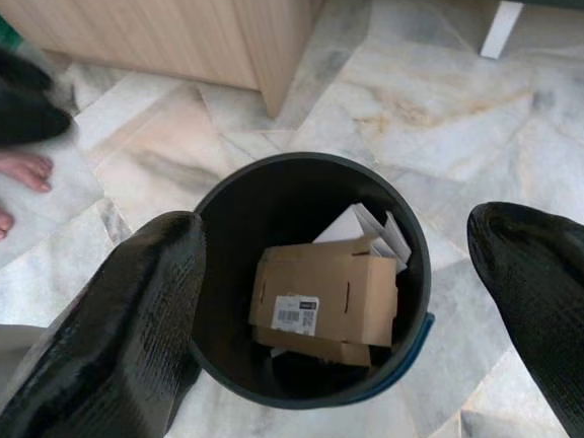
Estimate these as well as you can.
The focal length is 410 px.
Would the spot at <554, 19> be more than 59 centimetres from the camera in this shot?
Yes
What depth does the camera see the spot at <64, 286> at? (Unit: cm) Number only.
80.4
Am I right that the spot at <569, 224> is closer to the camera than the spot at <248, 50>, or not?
Yes
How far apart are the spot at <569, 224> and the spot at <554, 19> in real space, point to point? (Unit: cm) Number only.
101.1
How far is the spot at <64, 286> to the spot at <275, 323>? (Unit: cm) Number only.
46.7
